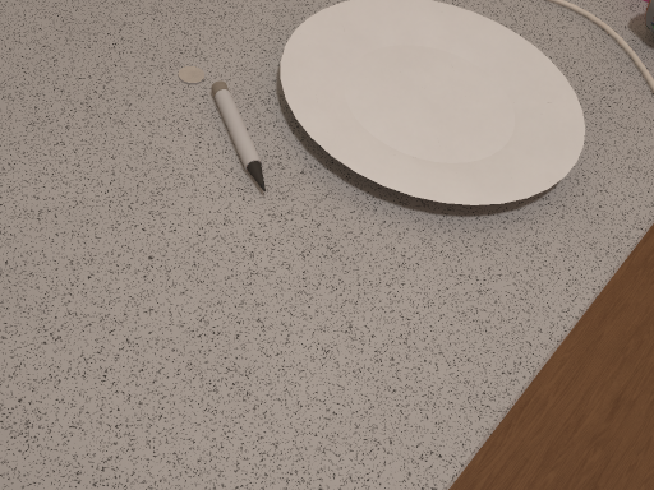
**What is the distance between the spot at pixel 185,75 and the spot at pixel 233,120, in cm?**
6.4

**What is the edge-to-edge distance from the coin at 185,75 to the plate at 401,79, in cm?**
5.6

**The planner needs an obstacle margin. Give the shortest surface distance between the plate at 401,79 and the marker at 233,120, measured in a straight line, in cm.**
3.4

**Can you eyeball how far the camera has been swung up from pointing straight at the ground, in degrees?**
39

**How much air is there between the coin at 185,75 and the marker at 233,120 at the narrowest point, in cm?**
1.3

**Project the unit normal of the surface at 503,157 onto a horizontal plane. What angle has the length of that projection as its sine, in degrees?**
19

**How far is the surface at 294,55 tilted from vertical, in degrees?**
78

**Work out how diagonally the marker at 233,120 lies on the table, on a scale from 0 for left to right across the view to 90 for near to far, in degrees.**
68

